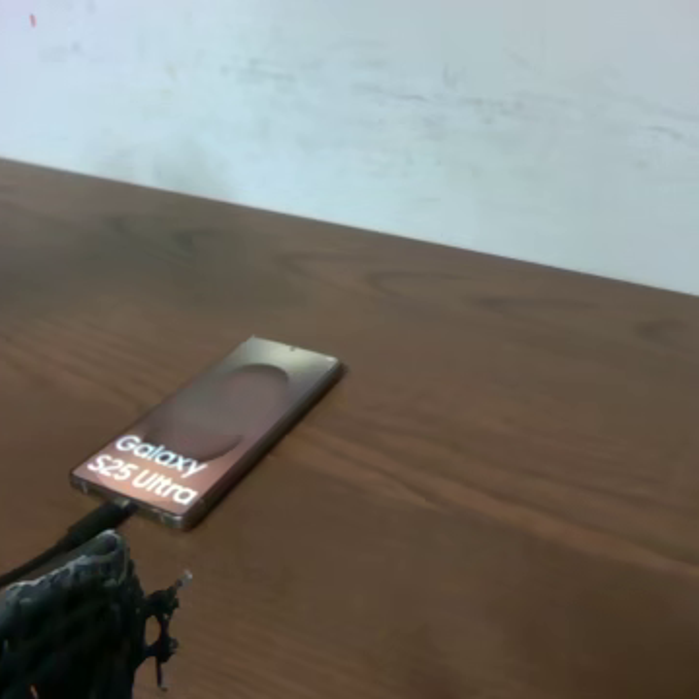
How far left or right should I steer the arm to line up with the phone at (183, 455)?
13.9 cm to the left

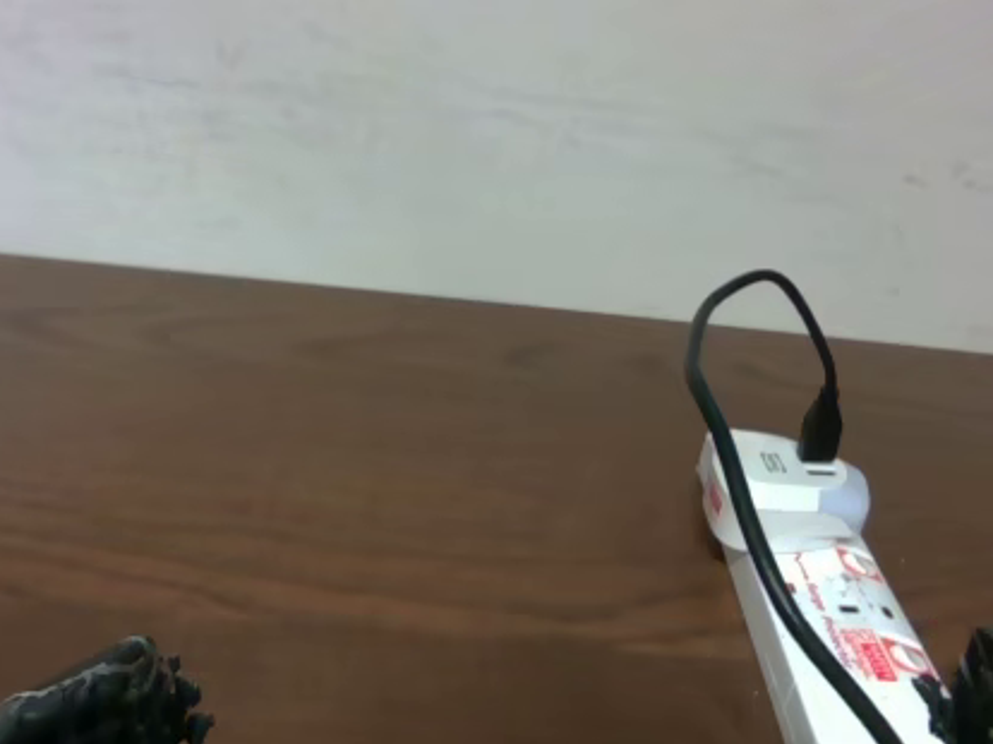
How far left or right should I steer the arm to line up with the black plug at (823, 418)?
12.1 cm to the right

